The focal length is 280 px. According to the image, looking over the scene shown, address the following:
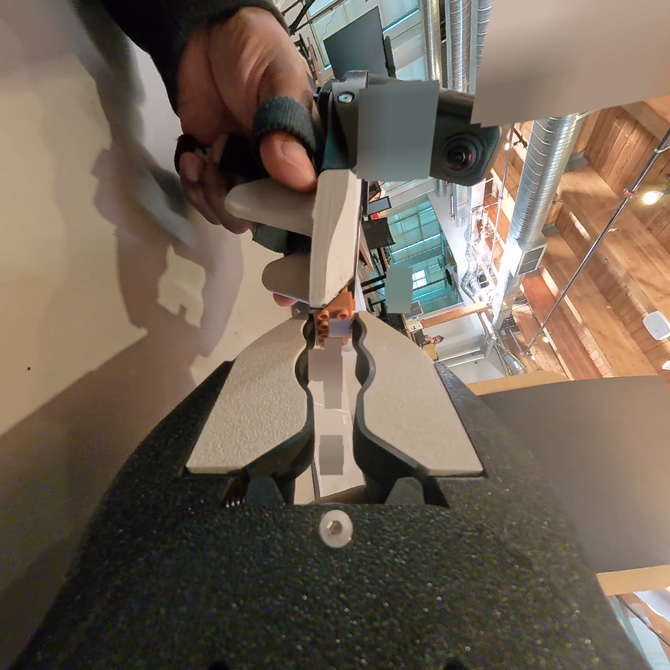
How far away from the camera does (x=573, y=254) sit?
4.140 meters

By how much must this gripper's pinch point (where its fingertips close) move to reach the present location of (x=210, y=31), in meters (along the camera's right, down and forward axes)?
(-0.065, -0.149, 0.003)

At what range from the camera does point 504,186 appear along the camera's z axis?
14.819ft

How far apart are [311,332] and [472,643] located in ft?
0.324

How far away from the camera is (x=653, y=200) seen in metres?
2.537

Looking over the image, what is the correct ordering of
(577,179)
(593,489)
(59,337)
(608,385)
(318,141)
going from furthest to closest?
(577,179) > (608,385) > (593,489) > (318,141) > (59,337)

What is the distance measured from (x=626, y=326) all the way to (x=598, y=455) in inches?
182.91

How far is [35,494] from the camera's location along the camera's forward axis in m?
0.087

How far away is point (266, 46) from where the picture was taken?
140 mm

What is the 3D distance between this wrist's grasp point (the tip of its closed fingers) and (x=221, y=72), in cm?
14.1

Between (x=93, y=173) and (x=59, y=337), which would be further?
(x=93, y=173)

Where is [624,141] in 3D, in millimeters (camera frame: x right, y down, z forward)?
(2974, -1994, 2891)

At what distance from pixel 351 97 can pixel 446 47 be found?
612.2 centimetres

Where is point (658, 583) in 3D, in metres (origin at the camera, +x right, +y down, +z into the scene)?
(0.463, 0.356, 0.403)

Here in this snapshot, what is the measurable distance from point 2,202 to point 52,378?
0.066 m

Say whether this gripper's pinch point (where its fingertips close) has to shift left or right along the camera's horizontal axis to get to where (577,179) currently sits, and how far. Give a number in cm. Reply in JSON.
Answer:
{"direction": "right", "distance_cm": 295.3}

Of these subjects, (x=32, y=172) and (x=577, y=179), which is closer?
(x=32, y=172)

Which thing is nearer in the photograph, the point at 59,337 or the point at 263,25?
the point at 59,337

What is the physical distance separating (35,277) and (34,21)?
0.446 ft

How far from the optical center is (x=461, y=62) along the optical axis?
3.981 meters

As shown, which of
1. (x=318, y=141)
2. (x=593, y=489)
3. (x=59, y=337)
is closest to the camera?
(x=59, y=337)

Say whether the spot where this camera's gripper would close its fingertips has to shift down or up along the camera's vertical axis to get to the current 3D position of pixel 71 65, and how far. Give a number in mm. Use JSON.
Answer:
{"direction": "up", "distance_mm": 130}

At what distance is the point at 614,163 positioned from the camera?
10.136 ft

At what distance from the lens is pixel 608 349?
3.686 metres

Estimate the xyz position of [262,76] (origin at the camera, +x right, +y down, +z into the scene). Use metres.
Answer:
(-0.036, -0.127, 0.139)

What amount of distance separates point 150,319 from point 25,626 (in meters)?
0.111

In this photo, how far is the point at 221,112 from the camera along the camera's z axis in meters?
0.163
